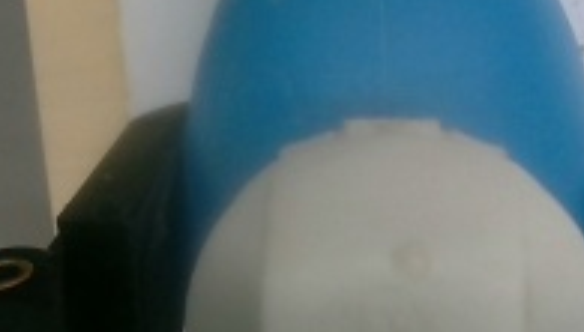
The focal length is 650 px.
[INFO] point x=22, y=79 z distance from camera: 48.1 inches
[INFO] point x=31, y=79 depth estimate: 47.9 inches
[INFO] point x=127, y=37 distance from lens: 18.5 inches
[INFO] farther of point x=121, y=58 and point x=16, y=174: point x=16, y=174
